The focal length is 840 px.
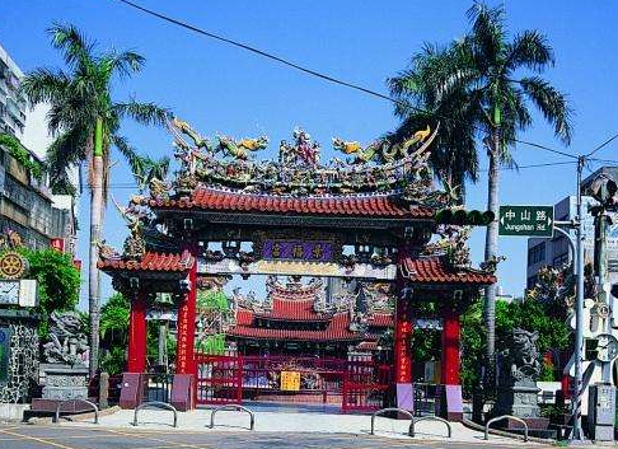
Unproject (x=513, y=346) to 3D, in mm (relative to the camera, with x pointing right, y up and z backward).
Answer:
(5616, -3363, -23258)

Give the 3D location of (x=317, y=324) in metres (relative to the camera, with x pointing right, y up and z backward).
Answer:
(0.50, -6.09, -50.84)

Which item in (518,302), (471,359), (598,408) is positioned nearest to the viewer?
(598,408)

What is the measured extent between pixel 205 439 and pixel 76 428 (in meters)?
3.66

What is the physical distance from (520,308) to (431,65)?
1446 cm

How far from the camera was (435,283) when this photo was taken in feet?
83.2

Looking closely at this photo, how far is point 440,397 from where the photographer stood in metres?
25.6

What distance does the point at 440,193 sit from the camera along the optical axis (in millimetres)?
25785

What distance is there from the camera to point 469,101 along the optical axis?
34.7 meters

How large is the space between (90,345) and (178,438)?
579 inches

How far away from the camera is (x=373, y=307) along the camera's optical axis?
5597 centimetres

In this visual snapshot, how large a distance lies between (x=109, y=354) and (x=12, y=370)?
78.3 feet

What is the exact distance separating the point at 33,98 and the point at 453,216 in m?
18.3

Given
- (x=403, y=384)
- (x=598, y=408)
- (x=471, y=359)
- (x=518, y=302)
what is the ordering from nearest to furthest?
1. (x=598, y=408)
2. (x=403, y=384)
3. (x=471, y=359)
4. (x=518, y=302)

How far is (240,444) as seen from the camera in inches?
701

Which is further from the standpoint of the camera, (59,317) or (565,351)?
(565,351)

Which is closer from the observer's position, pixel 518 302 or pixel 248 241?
pixel 248 241

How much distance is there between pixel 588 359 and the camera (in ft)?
73.7

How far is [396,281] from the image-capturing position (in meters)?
26.4

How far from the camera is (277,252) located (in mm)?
26297

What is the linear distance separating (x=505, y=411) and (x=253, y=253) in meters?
8.83

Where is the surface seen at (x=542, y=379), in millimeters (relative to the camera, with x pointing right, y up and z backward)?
(10469, -6967, -37918)
